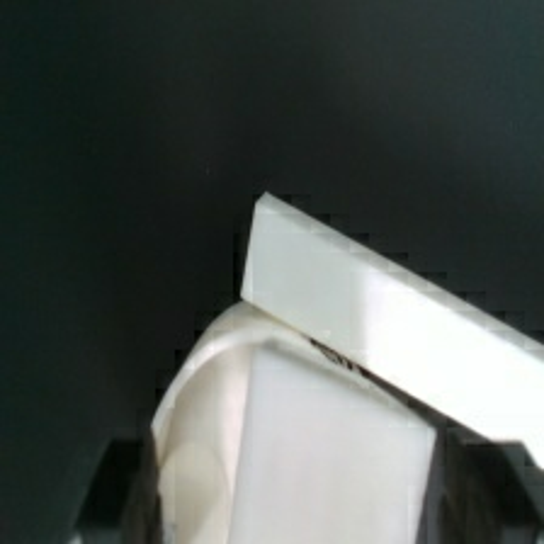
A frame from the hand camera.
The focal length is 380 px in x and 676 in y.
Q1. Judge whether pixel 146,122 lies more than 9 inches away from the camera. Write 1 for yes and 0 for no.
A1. 0

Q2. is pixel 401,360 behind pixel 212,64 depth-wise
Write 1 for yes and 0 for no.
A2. 0

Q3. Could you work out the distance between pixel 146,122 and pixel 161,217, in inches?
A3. approx 0.9 inches

